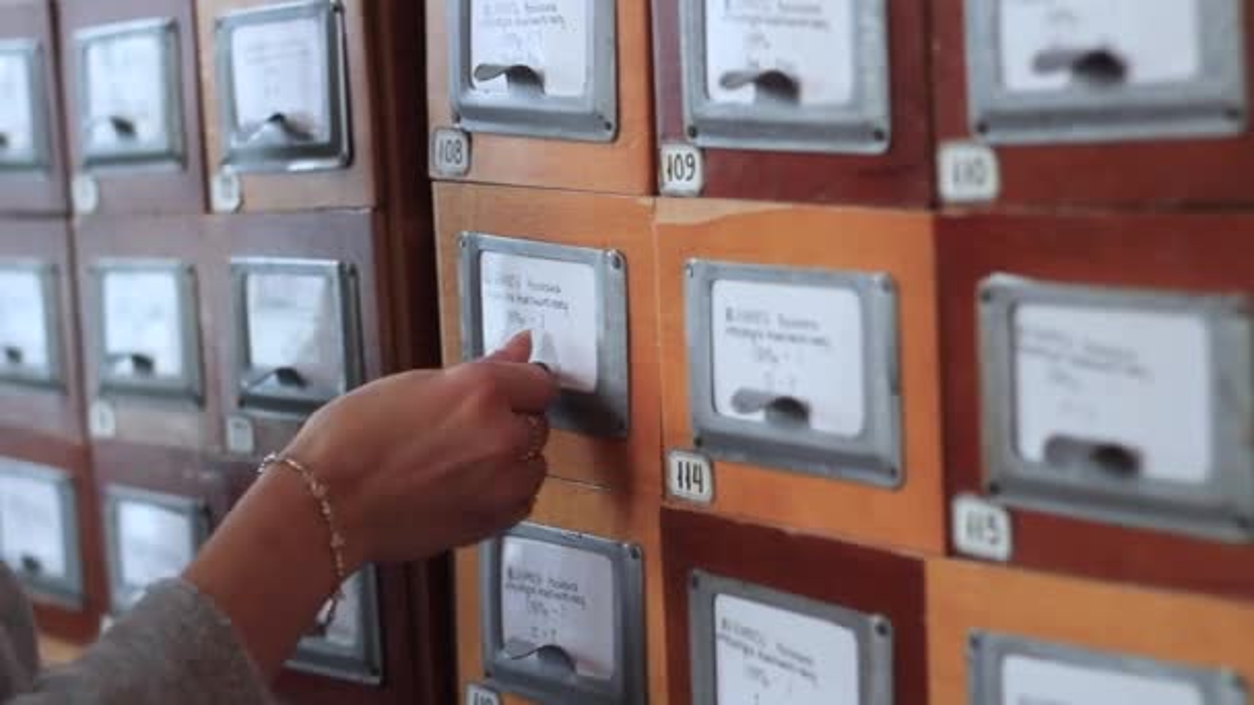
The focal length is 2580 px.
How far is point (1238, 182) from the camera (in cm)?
90.6
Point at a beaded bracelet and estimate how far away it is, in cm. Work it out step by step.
Position in the image: (328, 524)
Edge pixels: (295, 460), (335, 619)
Apparent size = sqrt((335 - 295)^2 + (619 - 460)^2) = 164 px
Real size ≈ 6.7 cm
Depth = focal length * real size / apparent size = 2580 * 6.7 / 164 = 105.4 cm
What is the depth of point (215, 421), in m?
1.352
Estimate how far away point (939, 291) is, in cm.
98.8
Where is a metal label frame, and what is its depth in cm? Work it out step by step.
Position in the image: (801, 442)
Edge pixels: (685, 293), (904, 468)
Apparent size = sqrt((904 - 685)^2 + (468 - 293)^2) = 280 px
Real size ≈ 11.3 cm
Depth = focal length * real size / apparent size = 2580 * 11.3 / 280 = 104.1 cm
